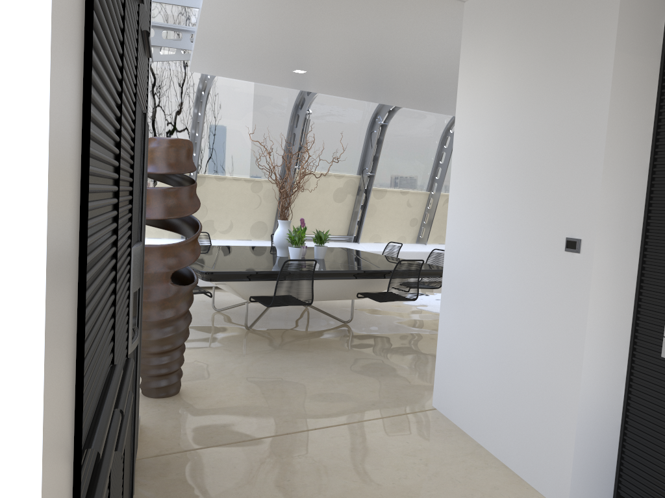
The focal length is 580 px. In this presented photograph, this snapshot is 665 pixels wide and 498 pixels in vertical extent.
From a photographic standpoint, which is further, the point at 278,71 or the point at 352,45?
the point at 278,71

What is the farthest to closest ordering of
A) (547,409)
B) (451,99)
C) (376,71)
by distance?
(451,99), (376,71), (547,409)

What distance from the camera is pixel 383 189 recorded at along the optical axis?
33.9 ft

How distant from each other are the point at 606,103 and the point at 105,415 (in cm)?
253

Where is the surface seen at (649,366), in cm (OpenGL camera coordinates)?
(151, -56, -275)

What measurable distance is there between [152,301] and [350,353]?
228 cm

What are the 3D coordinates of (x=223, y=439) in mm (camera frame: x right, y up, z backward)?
(-657, -1144, -3458)

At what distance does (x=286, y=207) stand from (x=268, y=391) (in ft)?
9.70

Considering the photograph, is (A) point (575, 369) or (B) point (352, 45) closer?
(A) point (575, 369)

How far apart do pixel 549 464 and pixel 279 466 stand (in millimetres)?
1426

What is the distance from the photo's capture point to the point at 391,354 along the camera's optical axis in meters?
5.65

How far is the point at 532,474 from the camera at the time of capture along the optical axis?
311 centimetres

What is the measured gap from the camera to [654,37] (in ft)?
8.89

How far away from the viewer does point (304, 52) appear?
18.6ft

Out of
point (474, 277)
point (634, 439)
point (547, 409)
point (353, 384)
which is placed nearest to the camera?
point (634, 439)

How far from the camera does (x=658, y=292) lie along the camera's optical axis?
2.71m

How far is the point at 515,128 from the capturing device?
337 cm

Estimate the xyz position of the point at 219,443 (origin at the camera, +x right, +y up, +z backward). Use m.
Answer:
(-0.67, -1.15, -3.39)

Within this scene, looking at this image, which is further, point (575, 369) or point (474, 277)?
point (474, 277)

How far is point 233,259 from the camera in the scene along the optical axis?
6.30m

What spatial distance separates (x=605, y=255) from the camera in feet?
9.01

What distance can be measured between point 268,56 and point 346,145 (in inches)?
153

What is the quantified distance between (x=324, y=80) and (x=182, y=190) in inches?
141
